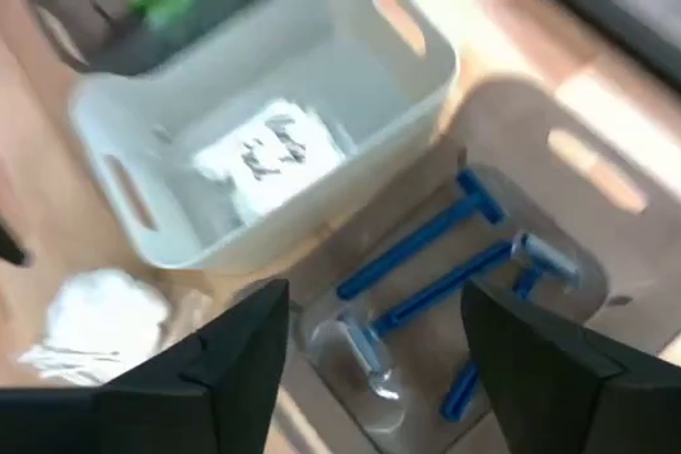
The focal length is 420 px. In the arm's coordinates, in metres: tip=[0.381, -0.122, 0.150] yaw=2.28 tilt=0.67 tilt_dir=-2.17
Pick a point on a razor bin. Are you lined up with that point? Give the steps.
Razor bin: at (632, 279)
Going straight down, the gripper lands at: (413, 332)
Error right in the picture ~ 0.121 m
Error up in the picture ~ 0.026 m
Picture right, in the arm's axes = (cos(yaw), sin(yaw)) = (cos(2.28), sin(2.28)) = (-0.651, 0.759)
Picture up, in the arm's axes = (-sin(yaw), cos(yaw)) = (-0.759, -0.651)
Move = error right * picture right + error up * picture up = 0.121 * (-0.651, 0.759) + 0.026 * (-0.759, -0.651) = (-0.099, 0.075) m
Goal = tip + move = (0.381, -0.122) + (-0.099, 0.075) = (0.282, -0.047) m
Distance to move = sqrt((-0.099)**2 + 0.075**2) = 0.124 m
Lined up (within 0.02 m)? 0.124 >= 0.02, so no
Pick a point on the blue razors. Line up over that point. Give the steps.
Blue razors: at (422, 302)
Going straight down, the gripper lands at: (413, 332)
Error right in the picture ~ 0.007 m
Error up in the picture ~ 0.017 m
Picture right, in the arm's axes = (cos(yaw), sin(yaw)) = (cos(2.28), sin(2.28)) = (-0.651, 0.759)
Picture up, in the arm's axes = (-sin(yaw), cos(yaw)) = (-0.759, -0.651)
Move = error right * picture right + error up * picture up = 0.007 * (-0.651, 0.759) + 0.017 * (-0.759, -0.651) = (-0.017, -0.006) m
Goal = tip + move = (0.381, -0.122) + (-0.017, -0.006) = (0.364, -0.128) m
Distance to move = sqrt((-0.017)**2 + (-0.006)**2) = 0.018 m
Lined up before moving (within 0.02 m)? 0.018 < 0.02, so yes
